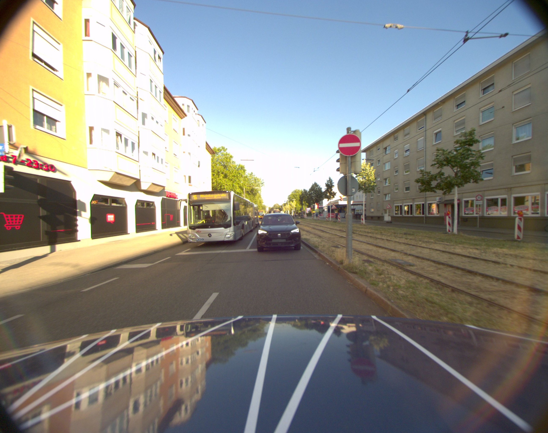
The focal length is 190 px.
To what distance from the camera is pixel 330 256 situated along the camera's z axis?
23.1 feet

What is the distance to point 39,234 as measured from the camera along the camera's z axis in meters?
7.97

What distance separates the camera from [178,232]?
742 inches

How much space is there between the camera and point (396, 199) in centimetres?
3087

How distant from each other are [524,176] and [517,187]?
870mm

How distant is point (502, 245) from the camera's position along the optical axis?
8.94 meters

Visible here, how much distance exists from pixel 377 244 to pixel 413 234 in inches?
211

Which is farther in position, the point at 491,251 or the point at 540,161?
the point at 540,161

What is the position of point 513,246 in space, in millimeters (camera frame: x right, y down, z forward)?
(10580, 1248, 8538)

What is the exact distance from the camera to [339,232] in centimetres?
1678

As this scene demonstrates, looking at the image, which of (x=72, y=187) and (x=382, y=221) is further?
(x=382, y=221)

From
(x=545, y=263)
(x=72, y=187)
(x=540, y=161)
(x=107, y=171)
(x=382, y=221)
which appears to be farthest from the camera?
(x=382, y=221)

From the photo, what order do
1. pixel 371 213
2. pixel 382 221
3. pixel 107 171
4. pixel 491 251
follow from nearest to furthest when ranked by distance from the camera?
pixel 491 251 < pixel 107 171 < pixel 382 221 < pixel 371 213

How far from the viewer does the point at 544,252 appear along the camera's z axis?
7.22 meters

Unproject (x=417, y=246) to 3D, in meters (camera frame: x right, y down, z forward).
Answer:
(6.86, 1.34, 9.31)

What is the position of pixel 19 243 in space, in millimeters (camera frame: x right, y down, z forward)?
(-9729, 958, 7334)

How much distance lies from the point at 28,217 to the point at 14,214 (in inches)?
16.3

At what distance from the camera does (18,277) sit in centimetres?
556

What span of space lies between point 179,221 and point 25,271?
51.9 feet

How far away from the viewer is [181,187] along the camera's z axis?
22.1 meters

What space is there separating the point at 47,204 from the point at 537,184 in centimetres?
3091

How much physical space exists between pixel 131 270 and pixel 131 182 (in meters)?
8.35

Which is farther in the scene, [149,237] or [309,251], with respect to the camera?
[149,237]
